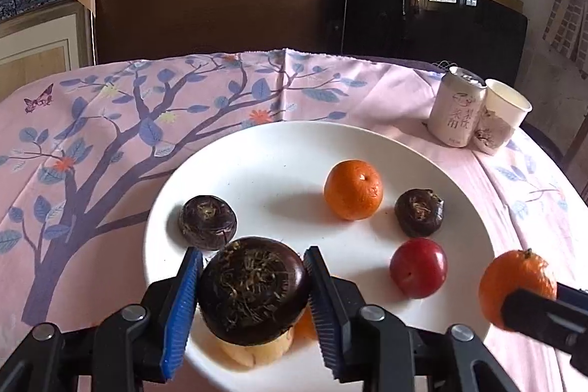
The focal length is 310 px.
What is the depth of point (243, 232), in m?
0.23
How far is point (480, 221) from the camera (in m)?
0.20
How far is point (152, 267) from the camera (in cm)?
16.8
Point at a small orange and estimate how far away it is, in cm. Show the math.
Position in the image: (354, 188)
Opposite edges: (353, 160), (353, 220)
Size in pixels = 220 - 160 = 60 px
Real size ≈ 4.5 cm
Distance = focal length × real size / size in pixels = 310 × 4.5 / 60 = 23.2 cm
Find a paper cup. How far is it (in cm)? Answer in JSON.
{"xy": [506, 107], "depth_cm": 26.6}
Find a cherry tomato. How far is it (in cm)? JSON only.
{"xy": [418, 266], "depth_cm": 16.8}
